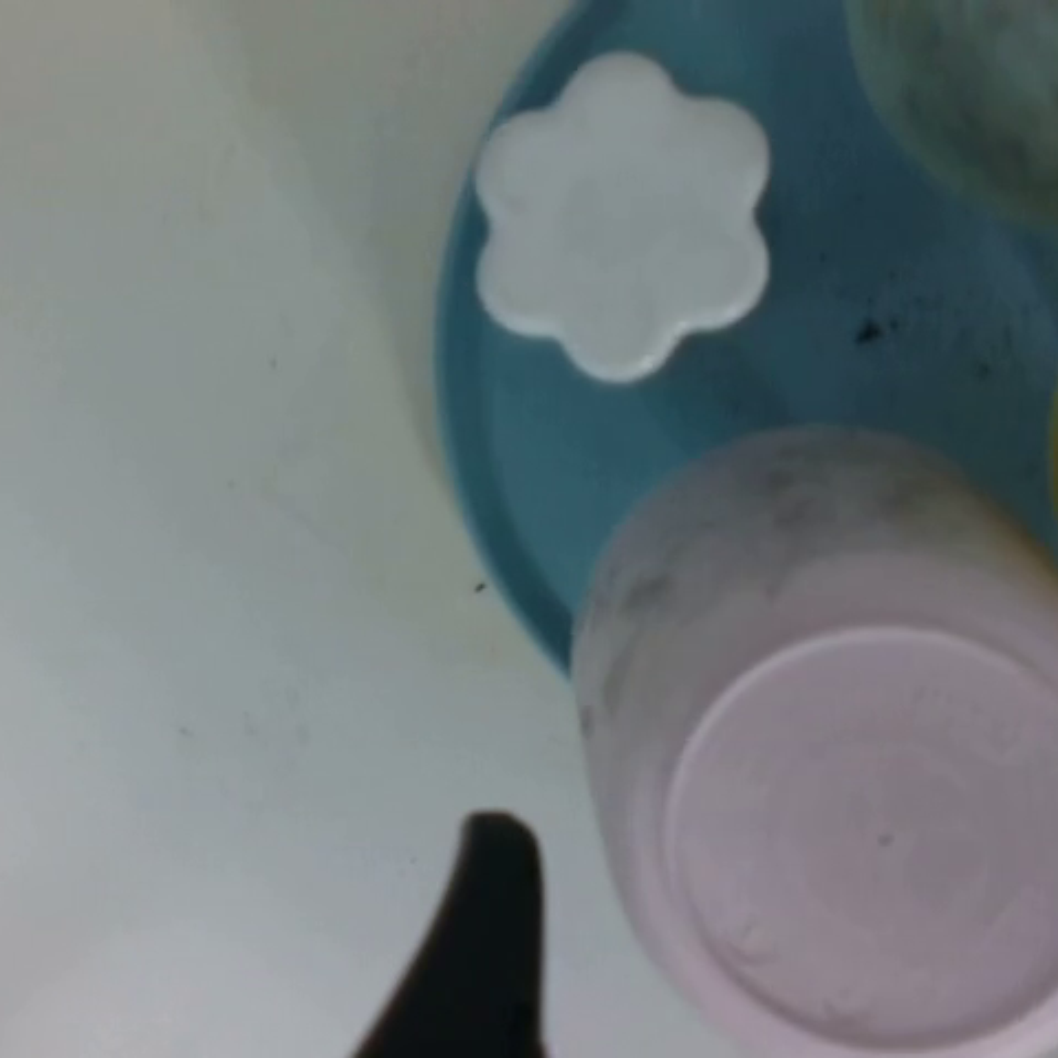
How wide is the white flower knob, so I know how far to open the claw?
A: 0.6 inches B: 1.1 inches
Answer: B
From where this photo was taken, how far away is the white flower knob?
A: 5.7 inches B: 23.1 inches C: 11.5 inches D: 2.8 inches
Answer: A
